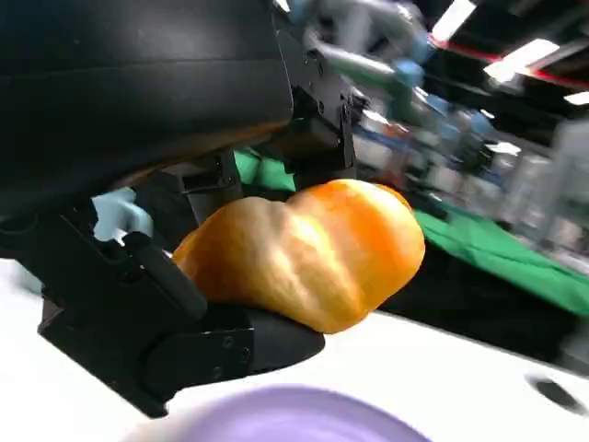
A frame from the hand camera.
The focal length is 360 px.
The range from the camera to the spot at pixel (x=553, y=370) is 52.0 centimeters.
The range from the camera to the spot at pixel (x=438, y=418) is 32.1 centimeters.
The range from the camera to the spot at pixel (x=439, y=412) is 32.9 centimeters.
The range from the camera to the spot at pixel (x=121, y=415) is 21.5 centimeters.
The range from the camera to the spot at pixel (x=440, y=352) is 45.6 centimeters.
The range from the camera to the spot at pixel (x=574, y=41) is 316.1 centimeters.
